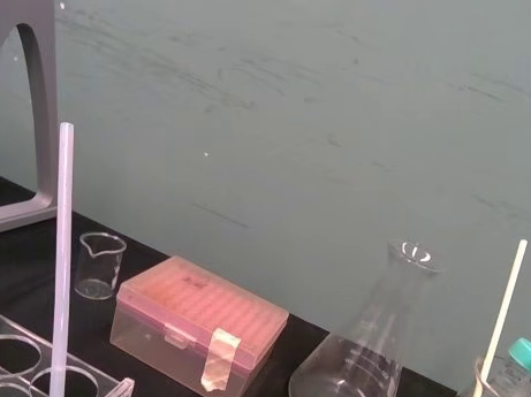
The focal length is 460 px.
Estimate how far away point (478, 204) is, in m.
0.64
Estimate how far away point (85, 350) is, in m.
0.34
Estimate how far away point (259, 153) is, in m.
0.72
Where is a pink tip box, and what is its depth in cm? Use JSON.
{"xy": [194, 326], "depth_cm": 32.6}
